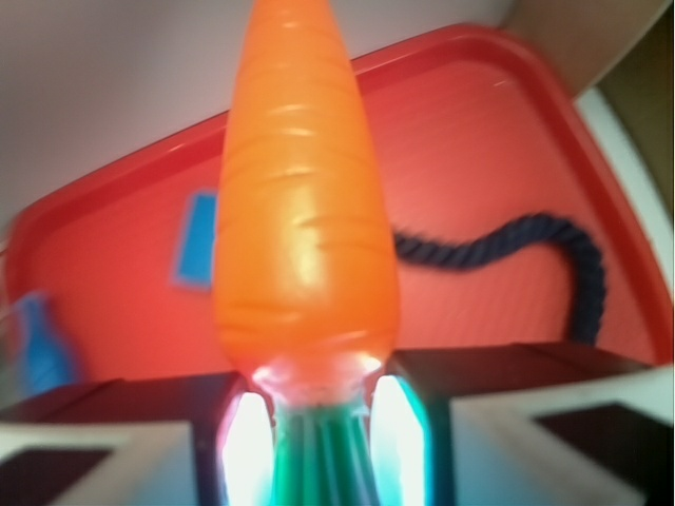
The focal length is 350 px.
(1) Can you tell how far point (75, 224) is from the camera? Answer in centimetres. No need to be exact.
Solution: about 24cm
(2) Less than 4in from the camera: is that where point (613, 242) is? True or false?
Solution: false
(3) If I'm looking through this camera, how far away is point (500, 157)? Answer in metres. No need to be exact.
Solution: about 0.23m
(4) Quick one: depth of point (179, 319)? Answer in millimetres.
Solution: about 231mm
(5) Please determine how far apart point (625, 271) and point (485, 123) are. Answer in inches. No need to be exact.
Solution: about 5in
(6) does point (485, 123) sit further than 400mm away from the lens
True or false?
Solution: false
